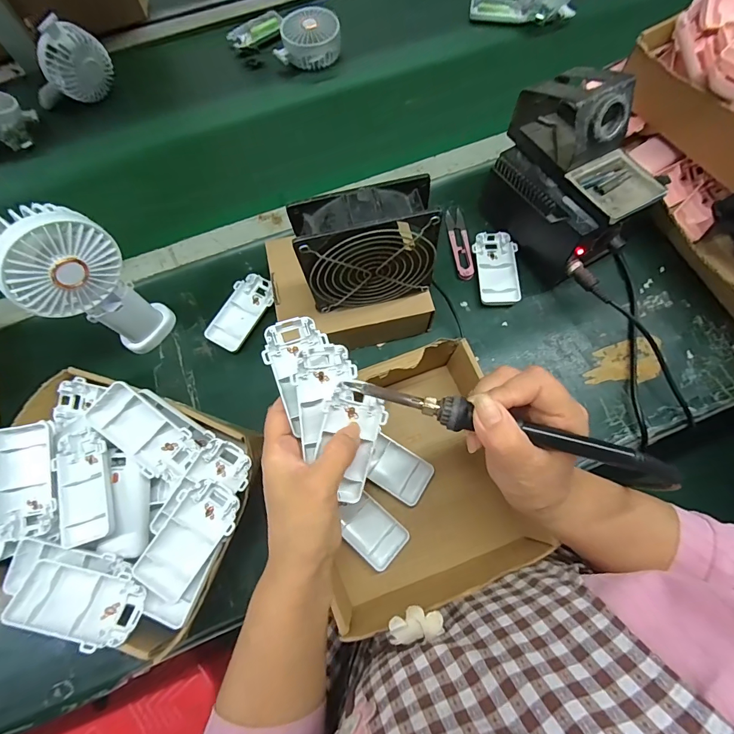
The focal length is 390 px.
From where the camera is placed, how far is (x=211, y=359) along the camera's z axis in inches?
17.68

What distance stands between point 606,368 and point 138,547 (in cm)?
49.8

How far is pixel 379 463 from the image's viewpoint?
1.307 feet

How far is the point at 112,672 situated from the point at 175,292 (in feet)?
1.265

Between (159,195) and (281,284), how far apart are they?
1.674 feet

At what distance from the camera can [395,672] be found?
25.7 cm

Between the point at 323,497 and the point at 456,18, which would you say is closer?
the point at 323,497

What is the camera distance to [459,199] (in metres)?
0.515

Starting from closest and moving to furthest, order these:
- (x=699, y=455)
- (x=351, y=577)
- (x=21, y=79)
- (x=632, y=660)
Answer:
1. (x=632, y=660)
2. (x=351, y=577)
3. (x=21, y=79)
4. (x=699, y=455)

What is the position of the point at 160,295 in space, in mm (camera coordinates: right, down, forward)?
(-249, -86, 469)

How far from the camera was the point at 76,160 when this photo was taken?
64.3cm

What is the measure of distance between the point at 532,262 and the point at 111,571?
0.532 metres

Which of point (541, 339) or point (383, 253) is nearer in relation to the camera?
point (383, 253)

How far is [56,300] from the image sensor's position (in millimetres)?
328

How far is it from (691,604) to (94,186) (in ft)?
2.999

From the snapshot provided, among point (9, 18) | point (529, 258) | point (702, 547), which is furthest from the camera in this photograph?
point (9, 18)

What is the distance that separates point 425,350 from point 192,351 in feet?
0.890

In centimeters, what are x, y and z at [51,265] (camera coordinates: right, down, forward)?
(-24.9, -8.0, 30.7)

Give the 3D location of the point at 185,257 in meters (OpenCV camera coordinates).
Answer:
(-0.227, -0.137, 0.489)

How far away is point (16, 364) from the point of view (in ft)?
1.548

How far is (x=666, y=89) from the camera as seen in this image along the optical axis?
45.4cm

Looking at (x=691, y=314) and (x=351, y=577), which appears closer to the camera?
(x=351, y=577)

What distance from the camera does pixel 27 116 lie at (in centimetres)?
56.7
